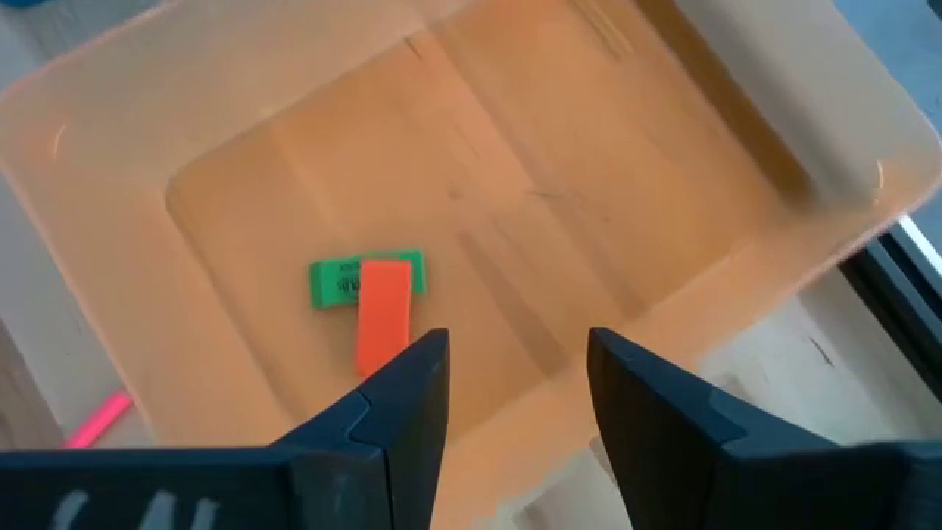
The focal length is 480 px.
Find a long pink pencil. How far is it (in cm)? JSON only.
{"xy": [119, 402], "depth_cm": 19.3}
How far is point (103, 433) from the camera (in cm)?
19.2
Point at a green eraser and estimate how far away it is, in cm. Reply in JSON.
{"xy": [334, 273], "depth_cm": 19.8}
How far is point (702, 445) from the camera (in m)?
0.06
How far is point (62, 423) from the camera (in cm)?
19.4
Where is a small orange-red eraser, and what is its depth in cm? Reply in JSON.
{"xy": [384, 274], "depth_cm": 19.3}
